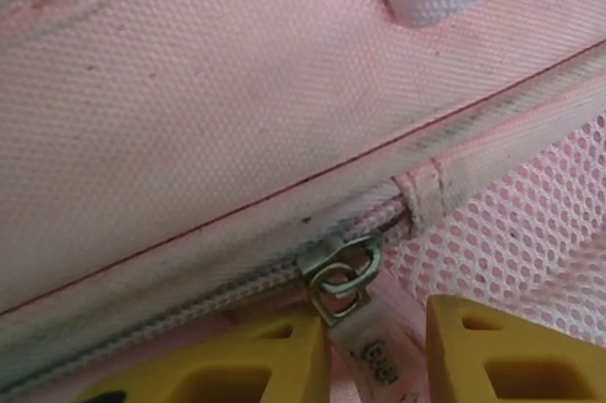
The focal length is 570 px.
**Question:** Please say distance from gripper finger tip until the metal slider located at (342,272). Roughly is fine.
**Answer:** 2 cm

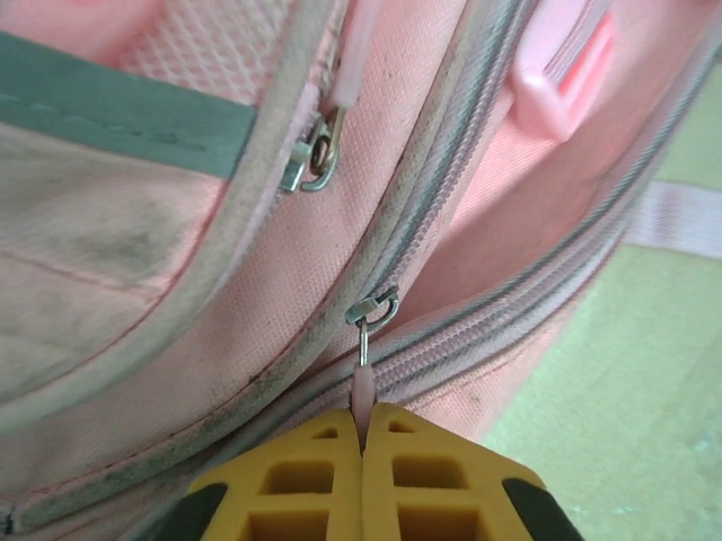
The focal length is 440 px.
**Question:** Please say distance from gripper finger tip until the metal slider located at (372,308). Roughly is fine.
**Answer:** 3 cm

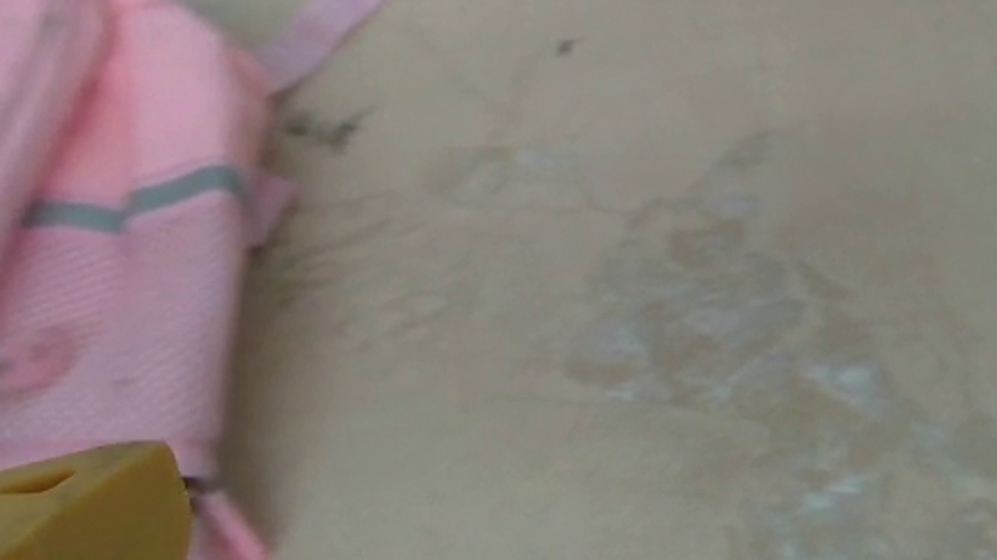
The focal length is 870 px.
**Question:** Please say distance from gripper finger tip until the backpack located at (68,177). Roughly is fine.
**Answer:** 27 cm

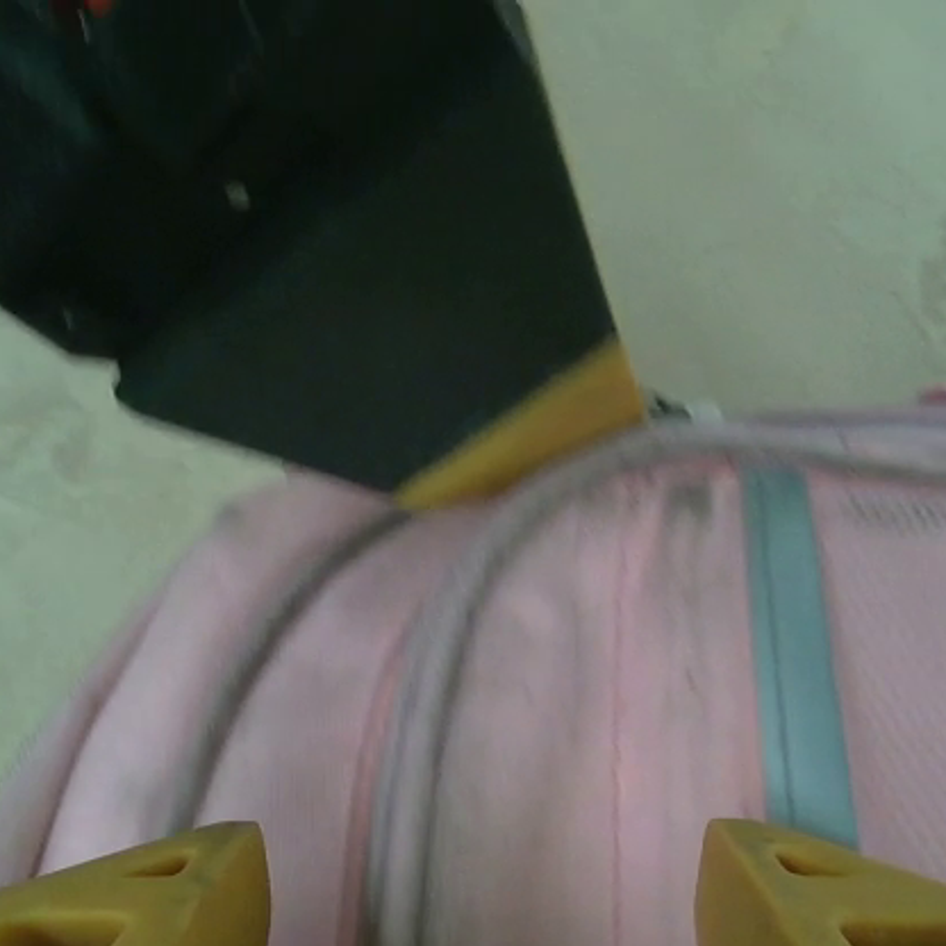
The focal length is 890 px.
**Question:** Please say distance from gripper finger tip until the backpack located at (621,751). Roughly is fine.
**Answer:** 3 cm

